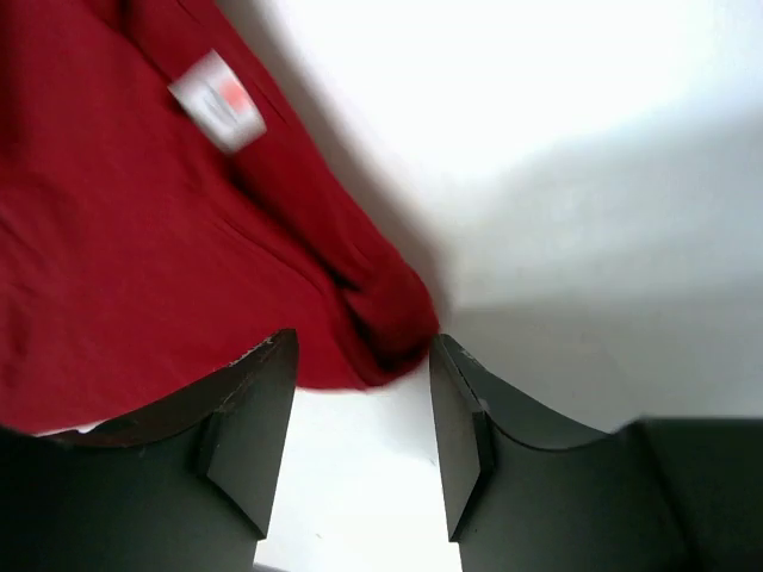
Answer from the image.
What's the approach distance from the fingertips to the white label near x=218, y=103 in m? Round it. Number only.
0.07

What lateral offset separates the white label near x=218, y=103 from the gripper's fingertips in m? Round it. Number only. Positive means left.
+0.05

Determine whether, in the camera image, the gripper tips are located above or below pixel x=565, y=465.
above

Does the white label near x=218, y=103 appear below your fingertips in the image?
no

